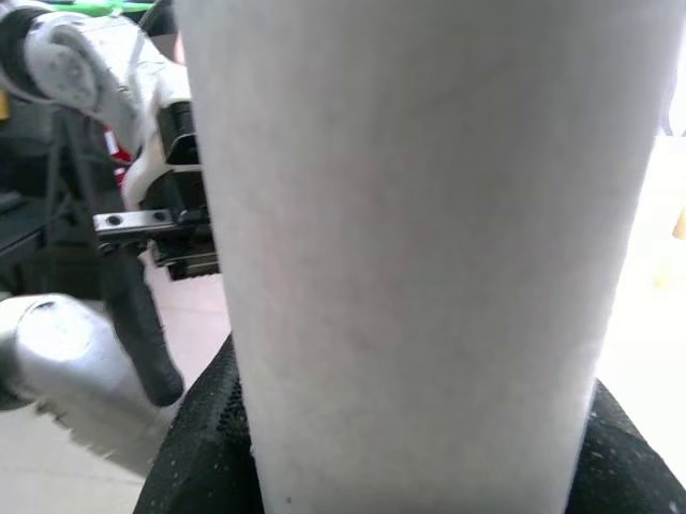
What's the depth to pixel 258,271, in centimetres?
5.0 centimetres.
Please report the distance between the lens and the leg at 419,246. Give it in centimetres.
Its depth is about 4.3 centimetres.
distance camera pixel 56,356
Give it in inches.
Close to 10.9 inches.
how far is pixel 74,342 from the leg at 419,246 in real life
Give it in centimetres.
31.0 centimetres
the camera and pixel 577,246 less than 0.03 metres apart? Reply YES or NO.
NO
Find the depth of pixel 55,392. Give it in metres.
Somewhere near 0.278 metres.
